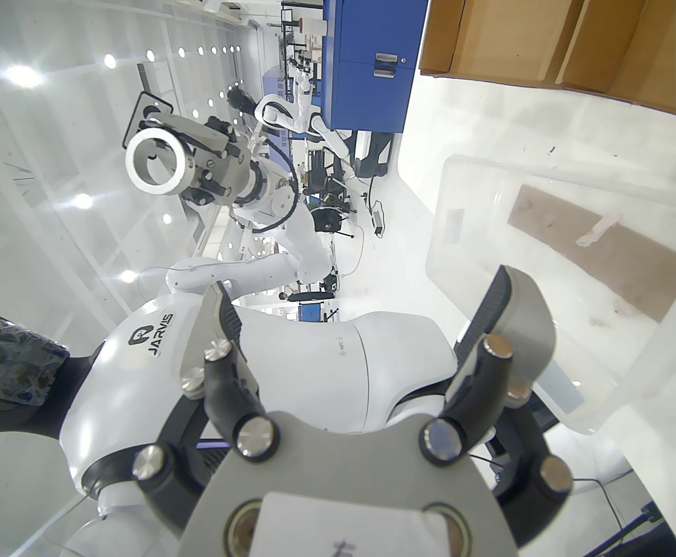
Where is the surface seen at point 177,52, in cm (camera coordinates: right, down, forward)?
(-361.9, -451.7, 489.0)

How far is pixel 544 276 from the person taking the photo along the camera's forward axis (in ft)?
1.076

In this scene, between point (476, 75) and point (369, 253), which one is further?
point (369, 253)

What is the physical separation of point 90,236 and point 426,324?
4.898 metres

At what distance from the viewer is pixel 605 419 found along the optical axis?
0.254 m

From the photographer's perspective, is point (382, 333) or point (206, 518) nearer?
point (206, 518)

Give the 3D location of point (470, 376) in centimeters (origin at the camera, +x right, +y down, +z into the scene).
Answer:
(3.5, 3.1, 7.3)

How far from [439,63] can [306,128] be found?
1.664 metres

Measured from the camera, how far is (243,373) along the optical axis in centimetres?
7.9

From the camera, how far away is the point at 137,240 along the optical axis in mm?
4204

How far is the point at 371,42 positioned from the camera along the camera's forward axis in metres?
1.111

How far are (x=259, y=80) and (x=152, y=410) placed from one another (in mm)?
8755

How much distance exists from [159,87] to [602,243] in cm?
678.2

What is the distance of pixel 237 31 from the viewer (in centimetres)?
624.7

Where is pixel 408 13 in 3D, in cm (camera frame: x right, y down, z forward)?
(26.6, -114.6, 108.6)

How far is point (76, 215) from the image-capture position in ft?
10.462

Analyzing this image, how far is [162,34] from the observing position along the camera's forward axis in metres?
4.442

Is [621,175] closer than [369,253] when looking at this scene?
Yes

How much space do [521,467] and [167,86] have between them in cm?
704.4

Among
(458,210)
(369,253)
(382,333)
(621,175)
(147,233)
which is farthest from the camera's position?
(147,233)

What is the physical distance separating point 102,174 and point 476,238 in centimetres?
522.0

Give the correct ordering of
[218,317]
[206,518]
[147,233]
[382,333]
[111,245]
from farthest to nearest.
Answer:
[147,233] > [111,245] > [382,333] > [218,317] > [206,518]

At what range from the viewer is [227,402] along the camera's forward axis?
0.068m
